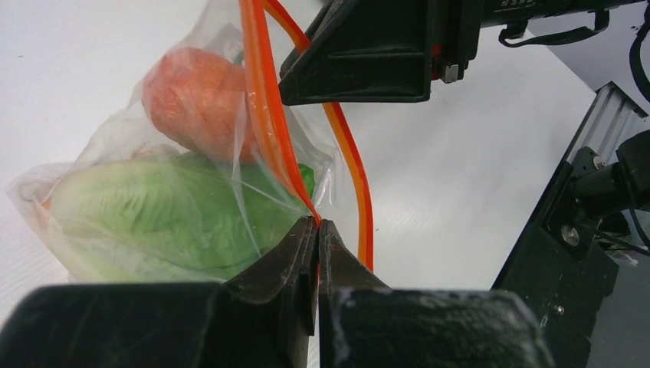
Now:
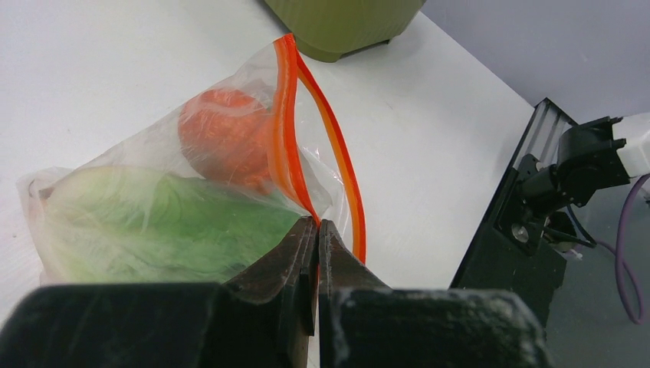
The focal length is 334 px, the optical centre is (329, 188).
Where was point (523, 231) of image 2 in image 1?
[574, 233]
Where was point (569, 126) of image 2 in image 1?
[635, 114]
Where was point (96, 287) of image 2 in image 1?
on the gripper
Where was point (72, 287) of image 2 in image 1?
on the gripper
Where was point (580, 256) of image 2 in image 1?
[635, 262]
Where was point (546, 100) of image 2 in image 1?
[610, 84]
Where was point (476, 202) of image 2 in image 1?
[524, 198]
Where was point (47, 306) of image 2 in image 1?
on the gripper
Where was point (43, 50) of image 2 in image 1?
[83, 29]
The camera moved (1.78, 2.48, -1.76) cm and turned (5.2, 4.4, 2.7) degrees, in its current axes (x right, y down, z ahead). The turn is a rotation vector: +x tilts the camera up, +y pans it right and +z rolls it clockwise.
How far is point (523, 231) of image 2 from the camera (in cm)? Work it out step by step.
Match in image 1: (574, 233)
Lens distortion: small
Without the rotation = (574, 233) rotated by (-5.2, -4.4, -2.7) degrees = (542, 251)
Disparity in y = 251 - 231 = 20 px
Pixels from centre = 251 - 188 = 63 px
Depth = (focal length * move down - pixels from centre * move ahead) / disparity = (334 * 2.48 - 63 * (-1.76)) / 20 = (828.32 - (-110.88)) / 20 = 939.2 / 20 = 47.0 cm
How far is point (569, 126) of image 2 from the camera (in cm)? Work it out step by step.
Match in image 1: (635, 114)
Lens distortion: small
Without the rotation = (635, 114) rotated by (-5.2, -4.4, -2.7) degrees = (584, 136)
Disparity in x = 584 - 569 = 15 px
Pixels from centre = 584 - 329 = 255 px
Depth = (focal length * move right - pixels from centre * move ahead) / disparity = (334 * 1.78 - 255 * (-1.76)) / 15 = (594.52 - (-448.8)) / 15 = 1043.32 / 15 = 69.6 cm
